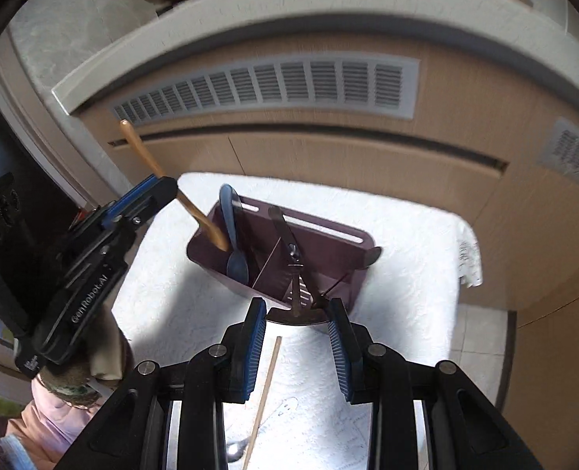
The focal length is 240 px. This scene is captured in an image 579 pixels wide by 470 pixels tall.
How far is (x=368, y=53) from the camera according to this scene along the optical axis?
19.3cm

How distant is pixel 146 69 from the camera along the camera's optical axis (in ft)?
0.917

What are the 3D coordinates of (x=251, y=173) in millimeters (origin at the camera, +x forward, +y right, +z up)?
(450, -74, 117)

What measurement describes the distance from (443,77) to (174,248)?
18.47 inches

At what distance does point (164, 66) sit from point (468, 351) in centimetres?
109.0

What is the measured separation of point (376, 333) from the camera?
263 millimetres

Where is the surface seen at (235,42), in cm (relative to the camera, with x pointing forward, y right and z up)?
(22.3, -6.8, 23.8)

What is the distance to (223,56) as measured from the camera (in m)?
0.245

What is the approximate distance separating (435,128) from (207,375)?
0.318 m

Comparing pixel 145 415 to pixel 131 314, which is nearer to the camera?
pixel 145 415

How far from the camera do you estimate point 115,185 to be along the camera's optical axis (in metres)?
0.625

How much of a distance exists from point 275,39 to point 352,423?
45.3 centimetres

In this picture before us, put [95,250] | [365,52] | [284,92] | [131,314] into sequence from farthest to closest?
[131,314] → [284,92] → [365,52] → [95,250]

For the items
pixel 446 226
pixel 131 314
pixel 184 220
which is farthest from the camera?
pixel 184 220

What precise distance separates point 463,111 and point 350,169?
195 mm

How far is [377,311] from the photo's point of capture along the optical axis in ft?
0.910

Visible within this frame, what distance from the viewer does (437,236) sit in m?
0.309

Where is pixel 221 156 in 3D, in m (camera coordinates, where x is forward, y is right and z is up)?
(0.434, -0.131, 0.150)

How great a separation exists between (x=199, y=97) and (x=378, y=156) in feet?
0.945

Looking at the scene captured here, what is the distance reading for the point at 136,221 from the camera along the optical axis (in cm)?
13.3

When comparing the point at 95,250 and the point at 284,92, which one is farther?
the point at 284,92

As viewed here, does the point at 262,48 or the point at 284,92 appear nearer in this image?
the point at 262,48

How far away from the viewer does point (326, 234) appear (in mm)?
229
